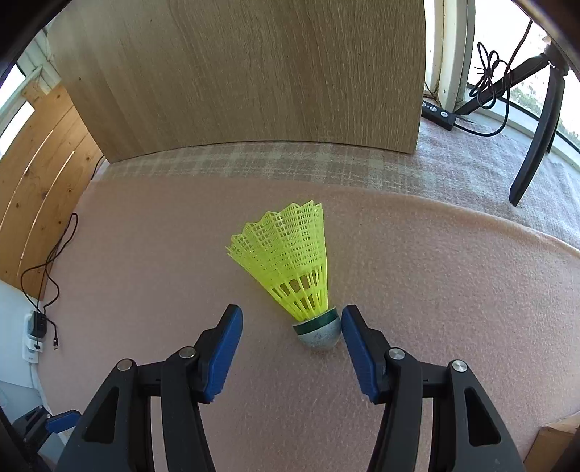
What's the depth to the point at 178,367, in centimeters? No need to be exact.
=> 6 centimeters
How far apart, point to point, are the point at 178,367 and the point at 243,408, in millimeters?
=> 90 millimeters
